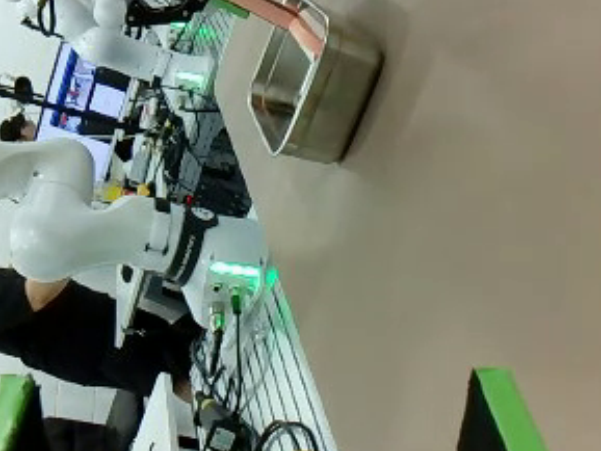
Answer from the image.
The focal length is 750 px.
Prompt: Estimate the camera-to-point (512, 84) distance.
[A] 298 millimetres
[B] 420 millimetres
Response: B

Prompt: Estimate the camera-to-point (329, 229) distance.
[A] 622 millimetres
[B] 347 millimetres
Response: A

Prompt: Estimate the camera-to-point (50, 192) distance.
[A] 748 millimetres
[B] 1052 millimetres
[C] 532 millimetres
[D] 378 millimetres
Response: B

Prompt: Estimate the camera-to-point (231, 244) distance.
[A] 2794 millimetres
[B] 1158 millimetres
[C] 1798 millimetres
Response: B

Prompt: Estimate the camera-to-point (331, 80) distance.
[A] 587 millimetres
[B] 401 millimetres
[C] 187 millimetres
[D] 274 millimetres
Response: A

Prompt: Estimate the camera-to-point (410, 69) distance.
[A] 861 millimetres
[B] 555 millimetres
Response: B

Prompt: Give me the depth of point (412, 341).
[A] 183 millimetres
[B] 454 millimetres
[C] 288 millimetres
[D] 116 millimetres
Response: B

